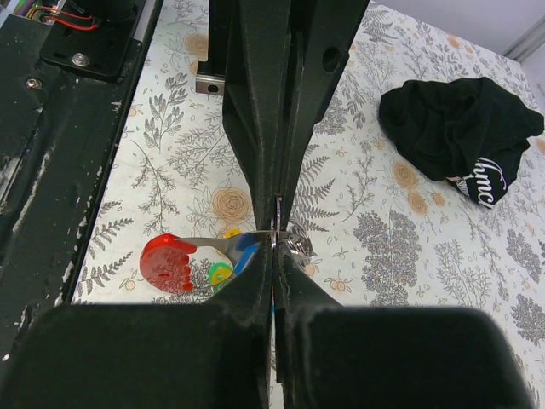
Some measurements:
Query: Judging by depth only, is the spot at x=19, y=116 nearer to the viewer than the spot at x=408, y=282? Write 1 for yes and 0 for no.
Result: 1
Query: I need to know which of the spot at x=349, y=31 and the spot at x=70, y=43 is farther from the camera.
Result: The spot at x=70, y=43
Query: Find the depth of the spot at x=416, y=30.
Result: Approximately 24.0 in
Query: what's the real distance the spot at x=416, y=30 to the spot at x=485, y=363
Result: Approximately 28.1 in
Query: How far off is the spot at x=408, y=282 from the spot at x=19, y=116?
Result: Approximately 16.1 in
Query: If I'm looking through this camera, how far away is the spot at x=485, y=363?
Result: Approximately 1.2 in
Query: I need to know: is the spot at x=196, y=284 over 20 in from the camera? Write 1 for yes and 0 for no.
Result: 0
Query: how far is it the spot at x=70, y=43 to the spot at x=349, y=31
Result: Approximately 12.7 in
